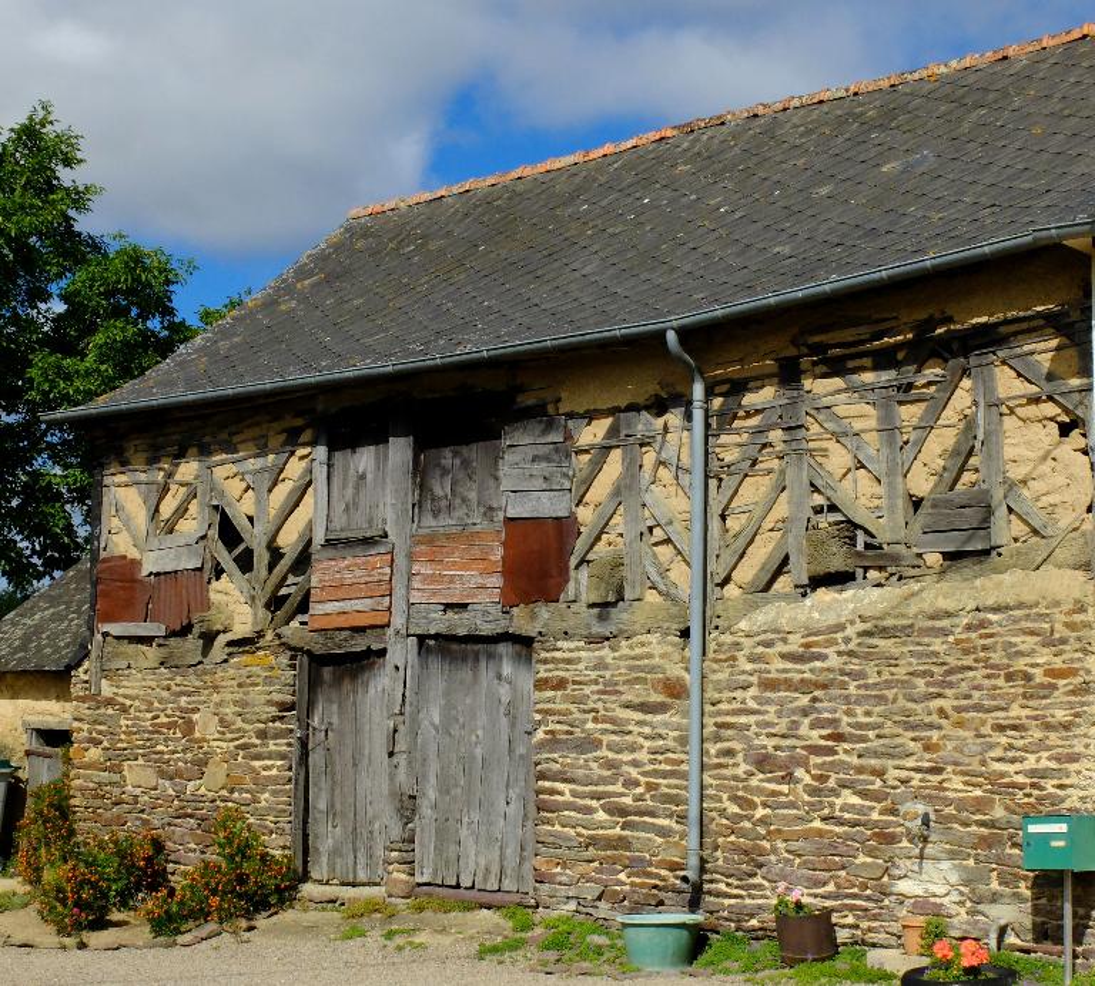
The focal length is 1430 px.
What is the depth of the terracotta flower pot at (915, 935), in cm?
810.2
